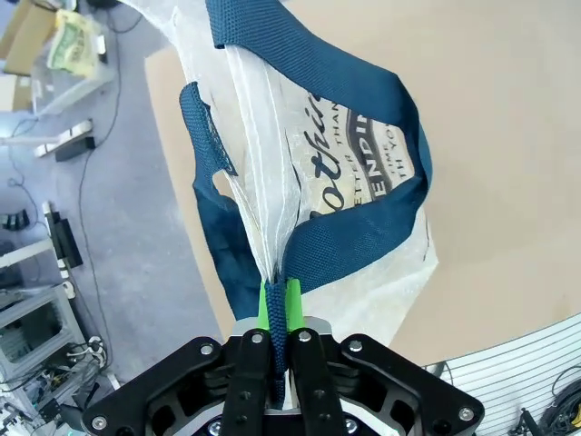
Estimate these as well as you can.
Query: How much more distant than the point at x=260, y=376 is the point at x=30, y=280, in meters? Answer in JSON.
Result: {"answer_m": 1.61}
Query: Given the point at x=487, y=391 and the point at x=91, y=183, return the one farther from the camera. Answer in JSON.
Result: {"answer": "point at x=91, y=183"}
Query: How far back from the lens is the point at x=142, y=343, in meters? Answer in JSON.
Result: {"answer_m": 1.63}
